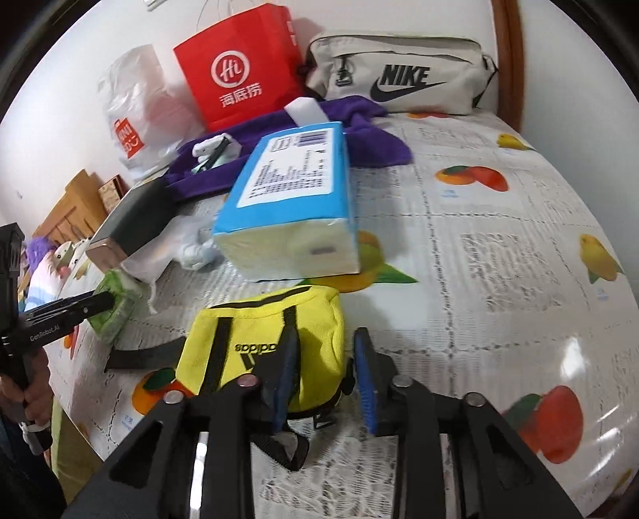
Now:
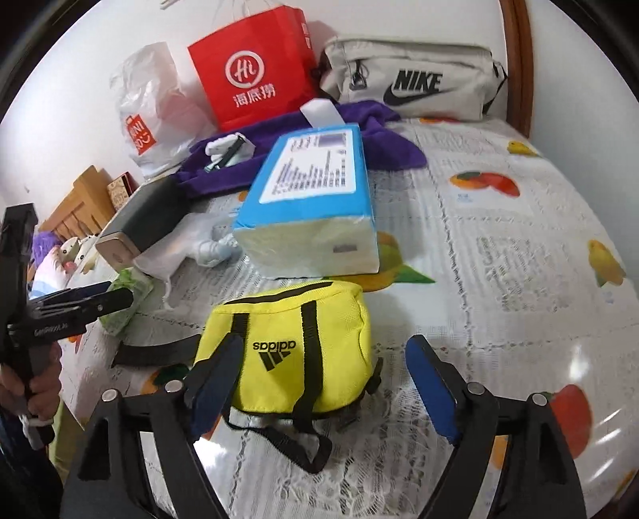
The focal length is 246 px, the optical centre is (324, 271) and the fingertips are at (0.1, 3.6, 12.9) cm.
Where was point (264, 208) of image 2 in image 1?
[242, 212]
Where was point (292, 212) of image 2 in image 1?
[268, 215]
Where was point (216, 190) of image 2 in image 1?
[201, 193]
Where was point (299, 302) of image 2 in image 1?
[280, 307]
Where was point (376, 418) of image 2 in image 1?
[356, 421]
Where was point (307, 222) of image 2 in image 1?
[283, 225]
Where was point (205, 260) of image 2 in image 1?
[190, 263]
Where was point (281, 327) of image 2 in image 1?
[263, 331]
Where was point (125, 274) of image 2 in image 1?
[113, 278]
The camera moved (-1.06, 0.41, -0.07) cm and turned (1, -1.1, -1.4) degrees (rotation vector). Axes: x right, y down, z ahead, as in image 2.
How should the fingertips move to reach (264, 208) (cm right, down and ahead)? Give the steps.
Same point in image 1: (242, 212)
Lens distortion: too large to triangulate
Estimated depth ≈ 14.9 cm
Right of the camera ≈ -3.8 cm
Down from the camera ≈ -4.0 cm
From the fingertips = (right, down, depth) − fingertips = (-3.8, -4.0, 14.9) − (0.1, 3.6, 12.9) = (-3.9, -7.6, 2.0) cm
Between the fingers? no
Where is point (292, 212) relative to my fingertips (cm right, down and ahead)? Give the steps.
Same point in image 1: (268, 215)
Lens distortion: small
Without the rotation = (268, 215) rotated by (-1, 1.1, 1.4) degrees = (274, 218)
Disparity in x = 274 − 292 = -18 px
Pixels from centre = 274 − 324 = -50 px
Depth = (focal length × move right − pixels from centre × move ahead) ÷ disparity = (246 × (-1.06) − (-50) × (-0.07)) ÷ (-18) = (-260.76 − 3.5) ÷ (-18) = -264.26 ÷ (-18) = 14.7 cm
Right of the camera = (x − centre x) × depth ÷ focal length = (292 − 324) × 14.7 ÷ 246 = -1.9 cm
Down from the camera = (y − centre y) × depth ÷ focal length = (212 − 271) × 14.7 ÷ 246 = -3.5 cm
From the fingertips = (right, down, depth) − fingertips = (-1.9, -3.5, 14.7) − (0.1, 3.6, 12.9) = (-2.0, -7.1, 1.8) cm
Between the fingers? no
